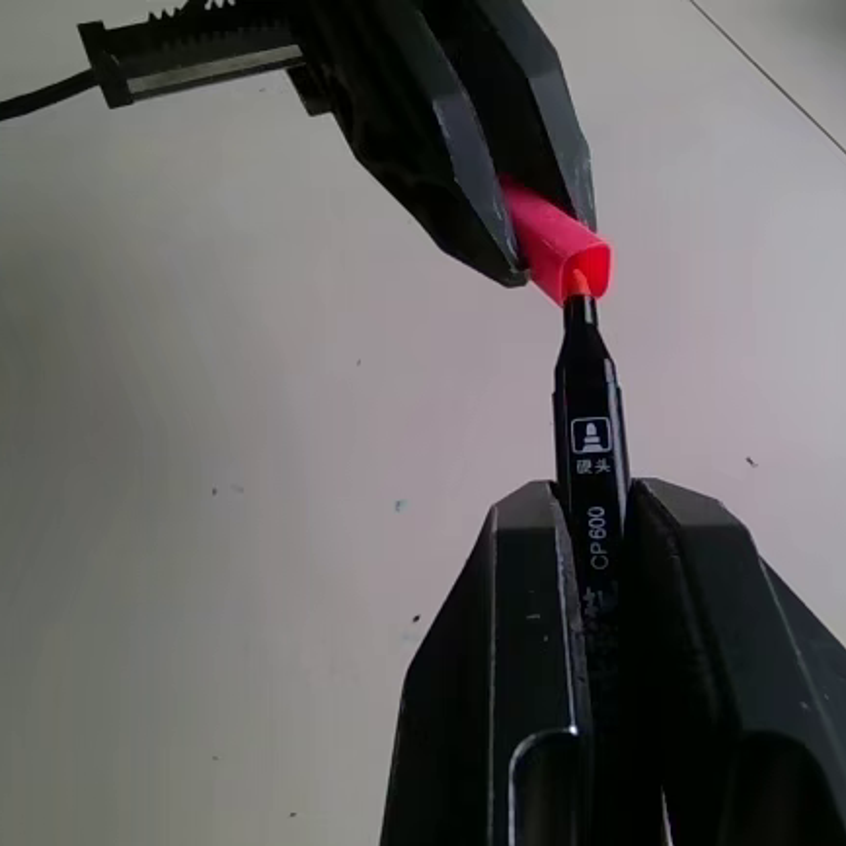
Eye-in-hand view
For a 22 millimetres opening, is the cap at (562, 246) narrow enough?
Yes.

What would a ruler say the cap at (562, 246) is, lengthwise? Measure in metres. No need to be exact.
That's around 0.02 metres.

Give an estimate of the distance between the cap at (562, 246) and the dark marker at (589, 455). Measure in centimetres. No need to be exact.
It comes to 3 centimetres.

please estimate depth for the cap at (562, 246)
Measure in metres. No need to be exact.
Somewhere near 0.11 metres.

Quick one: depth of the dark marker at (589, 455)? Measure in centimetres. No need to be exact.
10 centimetres or so.

